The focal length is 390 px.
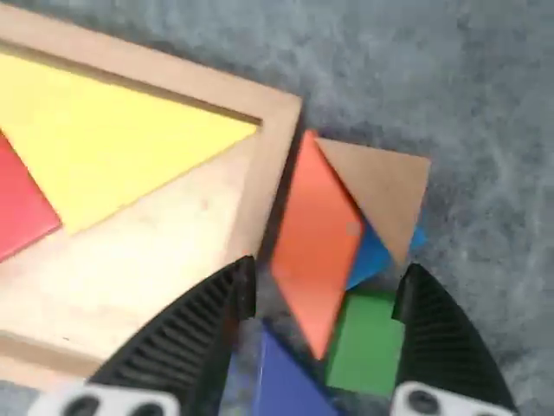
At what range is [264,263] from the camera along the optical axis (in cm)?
14.0

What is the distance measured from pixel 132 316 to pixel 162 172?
0.06 metres

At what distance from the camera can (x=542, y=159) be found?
130mm

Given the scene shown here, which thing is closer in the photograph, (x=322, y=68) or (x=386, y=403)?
(x=322, y=68)

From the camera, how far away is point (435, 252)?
0.450 feet

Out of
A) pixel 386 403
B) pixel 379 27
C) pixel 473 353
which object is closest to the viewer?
pixel 473 353

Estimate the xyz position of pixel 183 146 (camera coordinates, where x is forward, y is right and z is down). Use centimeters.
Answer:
(12.1, -2.7, -1.7)

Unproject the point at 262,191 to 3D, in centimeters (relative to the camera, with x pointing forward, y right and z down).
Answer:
(12.4, -0.3, -0.4)

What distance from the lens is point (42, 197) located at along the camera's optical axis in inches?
4.92

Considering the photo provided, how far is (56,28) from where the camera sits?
0.384 feet

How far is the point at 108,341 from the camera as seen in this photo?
0.14 metres

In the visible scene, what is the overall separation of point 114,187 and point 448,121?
10.9 centimetres

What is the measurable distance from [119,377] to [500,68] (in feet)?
0.45

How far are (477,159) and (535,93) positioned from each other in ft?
0.09

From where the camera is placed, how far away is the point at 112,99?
119 mm

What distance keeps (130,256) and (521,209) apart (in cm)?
13.4

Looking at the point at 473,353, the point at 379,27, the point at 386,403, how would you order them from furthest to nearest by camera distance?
the point at 386,403 > the point at 379,27 > the point at 473,353

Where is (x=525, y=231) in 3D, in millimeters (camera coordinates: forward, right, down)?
(135, 86, 10)

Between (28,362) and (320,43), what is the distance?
14.7 cm

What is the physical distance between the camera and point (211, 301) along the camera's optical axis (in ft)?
0.34

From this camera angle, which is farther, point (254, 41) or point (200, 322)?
point (254, 41)

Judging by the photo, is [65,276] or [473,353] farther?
[65,276]

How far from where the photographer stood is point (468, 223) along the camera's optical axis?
0.14m
